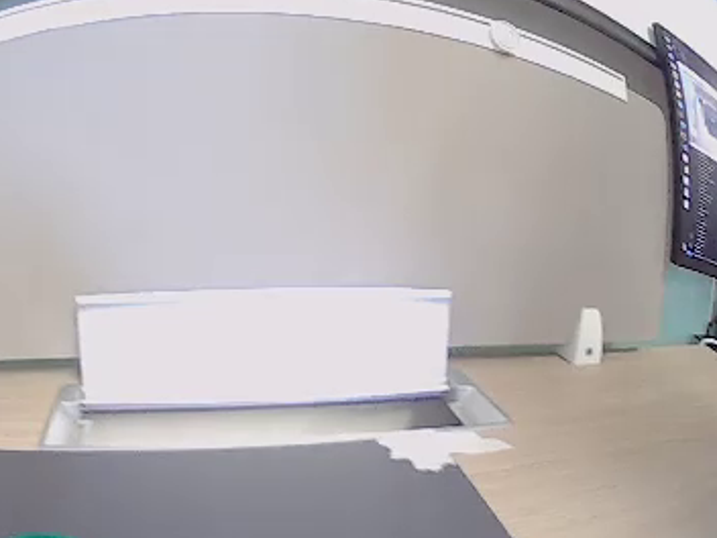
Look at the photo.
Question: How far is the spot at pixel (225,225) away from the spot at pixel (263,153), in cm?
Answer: 6.5 cm

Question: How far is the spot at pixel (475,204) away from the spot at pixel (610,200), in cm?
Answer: 17.8 cm

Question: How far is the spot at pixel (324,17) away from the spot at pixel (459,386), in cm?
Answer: 34.0 cm

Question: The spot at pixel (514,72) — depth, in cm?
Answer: 48.0 cm

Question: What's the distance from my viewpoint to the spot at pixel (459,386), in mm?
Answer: 491 mm

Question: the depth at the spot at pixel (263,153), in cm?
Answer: 44.0 cm

